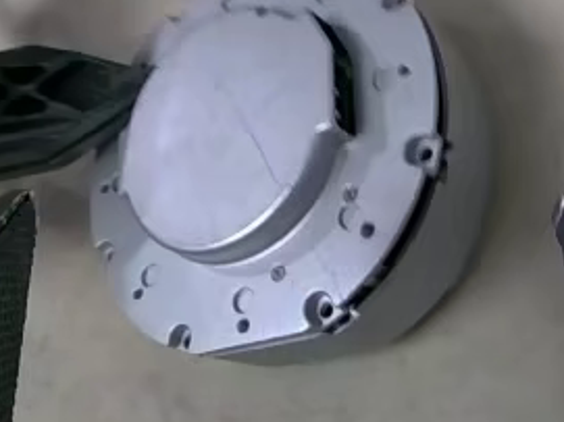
<question>Assess if pixel column 296, row 277 is at a larger distance from the camera than pixel column 292, row 396. Write 1 for yes and 0 for no.</question>
<answer>0</answer>
<question>camera to pixel column 554, row 177 distance pls
Answer in a sentence.</question>
<answer>Pixel column 554, row 177 sits 165 mm from the camera.</answer>
<question>How far from pixel column 3, row 358 is pixel column 296, row 277? Answer in a sentence.</question>
<answer>The direct distance between pixel column 296, row 277 and pixel column 3, row 358 works out to 76 mm.</answer>
<question>Estimate the camera's range to pixel column 36, row 86. Answer in a sentence.</question>
<answer>The z-distance from the camera to pixel column 36, row 86 is 186 mm.</answer>
<question>Please tell me the depth of pixel column 450, row 333 as seen from the camera. Answer in a sentence.</question>
<answer>The distance from the camera to pixel column 450, row 333 is 170 mm.</answer>
<question>depth from camera for pixel column 425, row 333
Answer in a sentence.</question>
<answer>From where the picture was taken, pixel column 425, row 333 is about 172 mm away.</answer>
<question>Find the depth of pixel column 3, row 358. Answer in a sentence.</question>
<answer>The distance from the camera to pixel column 3, row 358 comes out to 86 mm.</answer>
<question>how far is it pixel column 292, row 396 to pixel column 36, row 86
Answer in a sentence.</question>
<answer>The real-world distance between pixel column 292, row 396 and pixel column 36, row 86 is approximately 91 mm.</answer>
